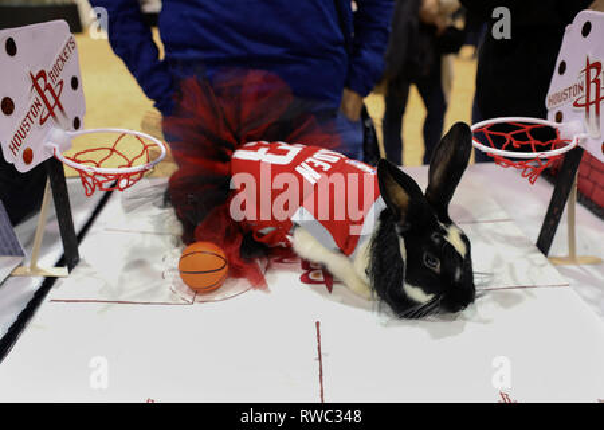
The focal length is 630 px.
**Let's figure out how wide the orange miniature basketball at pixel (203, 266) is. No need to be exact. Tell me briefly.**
roughly 0.06 m

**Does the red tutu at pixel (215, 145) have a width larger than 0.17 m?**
Yes

